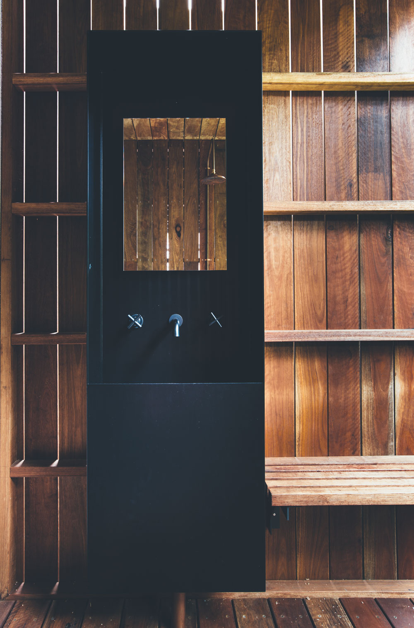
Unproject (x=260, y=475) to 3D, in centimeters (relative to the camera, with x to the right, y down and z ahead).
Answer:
(18, 55, 129)

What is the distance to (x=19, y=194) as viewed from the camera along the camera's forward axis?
1.76 meters

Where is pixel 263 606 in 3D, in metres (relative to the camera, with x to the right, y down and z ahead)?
(0.24, 1.23, 1.61)

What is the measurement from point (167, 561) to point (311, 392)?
92cm

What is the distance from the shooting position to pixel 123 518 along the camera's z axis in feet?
4.22

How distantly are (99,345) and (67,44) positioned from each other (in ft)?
4.67

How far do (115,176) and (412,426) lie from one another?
1.71 m

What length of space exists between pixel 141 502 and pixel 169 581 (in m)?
0.28

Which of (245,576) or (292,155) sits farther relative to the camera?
(292,155)

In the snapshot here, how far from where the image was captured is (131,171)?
1385mm

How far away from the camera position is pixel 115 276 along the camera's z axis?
54.6 inches

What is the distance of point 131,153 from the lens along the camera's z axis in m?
1.38

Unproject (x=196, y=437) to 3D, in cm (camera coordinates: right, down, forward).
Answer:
(-4, 42, 129)

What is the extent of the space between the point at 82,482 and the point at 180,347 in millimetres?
868

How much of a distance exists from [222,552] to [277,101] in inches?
73.8

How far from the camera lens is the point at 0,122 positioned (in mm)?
1652

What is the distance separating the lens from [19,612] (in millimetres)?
1584

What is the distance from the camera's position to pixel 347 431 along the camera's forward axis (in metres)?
1.78

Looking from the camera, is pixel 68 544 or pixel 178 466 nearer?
pixel 178 466

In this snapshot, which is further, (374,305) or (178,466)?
(374,305)

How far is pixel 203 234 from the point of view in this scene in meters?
1.38
